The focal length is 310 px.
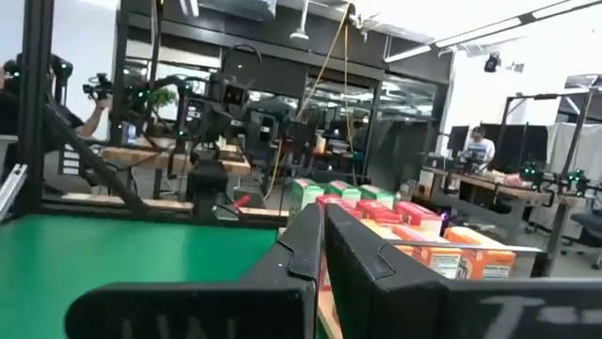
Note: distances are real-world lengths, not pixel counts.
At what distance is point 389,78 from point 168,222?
499.1cm

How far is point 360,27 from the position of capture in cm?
487.4

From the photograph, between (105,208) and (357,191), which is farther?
(105,208)

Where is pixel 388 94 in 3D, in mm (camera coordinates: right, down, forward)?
(1472, -1219, 5115)

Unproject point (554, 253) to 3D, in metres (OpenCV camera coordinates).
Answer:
(2.503, 0.842, 2.986)

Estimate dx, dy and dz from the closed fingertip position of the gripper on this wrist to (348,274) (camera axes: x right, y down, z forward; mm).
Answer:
(1, 7, -34)

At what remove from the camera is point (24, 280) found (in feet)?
1.431

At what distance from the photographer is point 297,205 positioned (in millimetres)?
570

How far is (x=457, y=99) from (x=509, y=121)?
1.250 meters

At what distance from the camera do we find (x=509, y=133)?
3676 millimetres

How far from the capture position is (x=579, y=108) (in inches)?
134.58

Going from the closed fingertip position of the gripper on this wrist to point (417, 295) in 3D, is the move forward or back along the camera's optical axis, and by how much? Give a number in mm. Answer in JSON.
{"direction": "back", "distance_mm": 67}

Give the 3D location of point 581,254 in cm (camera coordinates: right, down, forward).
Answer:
(331.4, 101.9, 357.6)

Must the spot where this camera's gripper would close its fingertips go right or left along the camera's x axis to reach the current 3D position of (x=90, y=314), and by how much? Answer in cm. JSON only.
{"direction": "left", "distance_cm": 3.5}

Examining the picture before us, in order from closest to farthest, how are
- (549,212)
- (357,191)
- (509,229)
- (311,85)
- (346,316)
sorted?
(346,316) → (357,191) → (509,229) → (549,212) → (311,85)

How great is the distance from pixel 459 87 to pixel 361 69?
161.7 centimetres

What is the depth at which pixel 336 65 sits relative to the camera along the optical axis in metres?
4.909

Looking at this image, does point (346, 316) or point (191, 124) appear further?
point (191, 124)

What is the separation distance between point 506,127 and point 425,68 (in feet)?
6.305

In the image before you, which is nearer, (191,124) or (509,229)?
(191,124)

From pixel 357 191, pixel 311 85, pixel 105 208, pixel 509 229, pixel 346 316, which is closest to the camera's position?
pixel 346 316

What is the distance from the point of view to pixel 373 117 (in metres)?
5.088

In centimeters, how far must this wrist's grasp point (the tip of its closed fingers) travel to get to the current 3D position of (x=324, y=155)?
488.0

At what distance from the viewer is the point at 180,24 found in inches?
171.08

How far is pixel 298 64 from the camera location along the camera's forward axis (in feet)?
15.706

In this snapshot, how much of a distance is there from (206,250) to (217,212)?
16.4 centimetres

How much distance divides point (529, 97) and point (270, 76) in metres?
3.425
